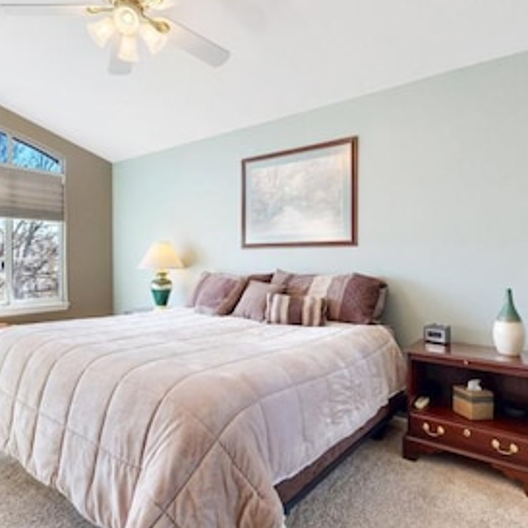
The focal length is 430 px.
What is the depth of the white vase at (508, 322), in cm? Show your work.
Opposite edges: (509, 288), (508, 358)
Physical size ≈ 39.0 cm
Size in pixels = √((509 - 508)² + (358 - 288)²) = 70 px
Depth = focal length · physical size / size in pixels = 430 · 39.0 / 70 = 239.6 cm
